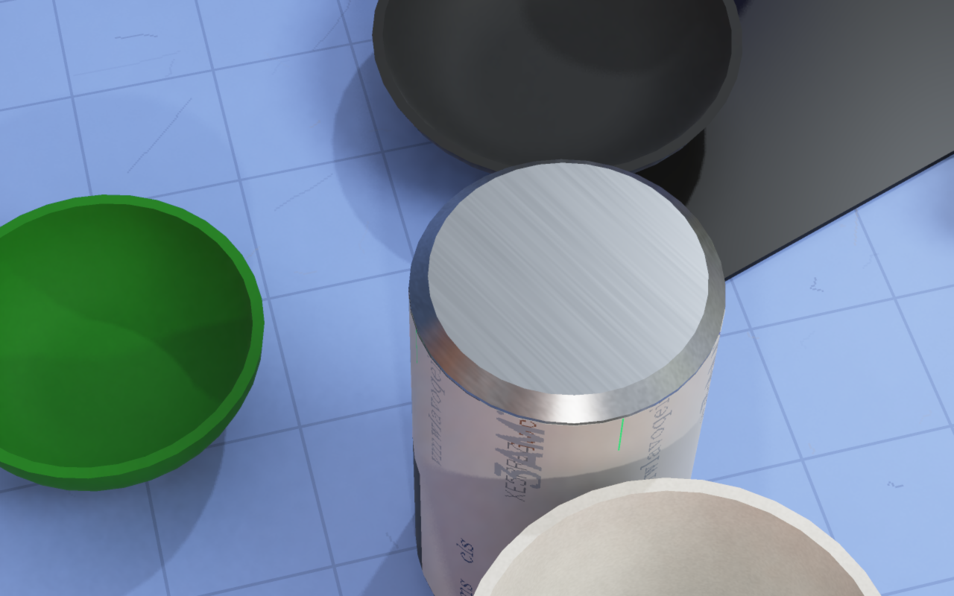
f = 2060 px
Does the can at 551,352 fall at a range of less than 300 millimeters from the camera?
no
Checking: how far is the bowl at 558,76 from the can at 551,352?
roughly 204 millimeters
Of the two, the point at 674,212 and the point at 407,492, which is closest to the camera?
the point at 674,212
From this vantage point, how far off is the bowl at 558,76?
roughly 605 millimeters
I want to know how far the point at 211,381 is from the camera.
roughly 545 millimeters
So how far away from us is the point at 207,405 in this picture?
roughly 540 millimeters
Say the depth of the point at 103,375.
roughly 549 millimeters
